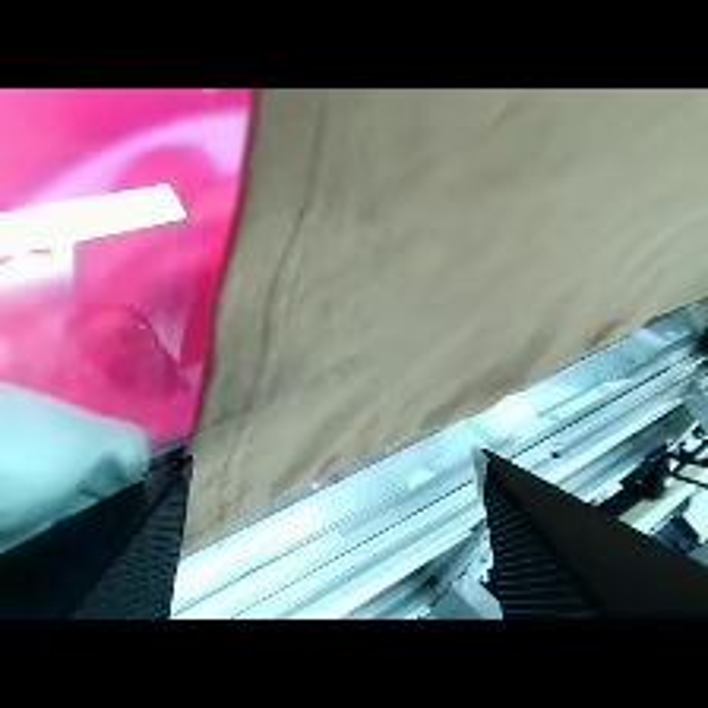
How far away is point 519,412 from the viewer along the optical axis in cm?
36.4

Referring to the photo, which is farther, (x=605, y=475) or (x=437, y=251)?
(x=605, y=475)

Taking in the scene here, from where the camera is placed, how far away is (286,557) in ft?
1.023

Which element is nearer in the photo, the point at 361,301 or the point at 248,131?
the point at 248,131

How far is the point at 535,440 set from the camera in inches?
17.03

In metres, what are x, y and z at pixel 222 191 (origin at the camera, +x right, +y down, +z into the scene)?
(-0.020, -0.032, 0.139)

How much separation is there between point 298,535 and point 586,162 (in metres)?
0.174

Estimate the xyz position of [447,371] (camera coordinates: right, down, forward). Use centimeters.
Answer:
(4.1, 0.2, 26.6)

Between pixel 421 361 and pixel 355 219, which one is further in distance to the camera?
pixel 421 361

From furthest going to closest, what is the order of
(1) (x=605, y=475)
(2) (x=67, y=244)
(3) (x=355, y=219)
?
(1) (x=605, y=475)
(3) (x=355, y=219)
(2) (x=67, y=244)

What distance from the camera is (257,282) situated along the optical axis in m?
0.165

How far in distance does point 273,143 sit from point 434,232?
7.0cm

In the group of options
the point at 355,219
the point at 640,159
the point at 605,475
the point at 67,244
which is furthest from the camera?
the point at 605,475

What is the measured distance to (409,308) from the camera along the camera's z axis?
0.710 feet

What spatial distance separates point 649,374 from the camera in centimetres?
47.3

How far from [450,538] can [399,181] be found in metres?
0.274

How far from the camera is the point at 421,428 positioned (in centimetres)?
29.6

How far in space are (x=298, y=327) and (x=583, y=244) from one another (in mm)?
125

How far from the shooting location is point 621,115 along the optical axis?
219 mm

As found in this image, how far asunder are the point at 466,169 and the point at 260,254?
0.208ft

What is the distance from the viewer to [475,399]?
0.309 meters

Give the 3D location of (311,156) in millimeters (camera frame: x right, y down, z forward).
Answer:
(-4, -41, 150)

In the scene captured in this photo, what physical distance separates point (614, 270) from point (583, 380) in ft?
0.354
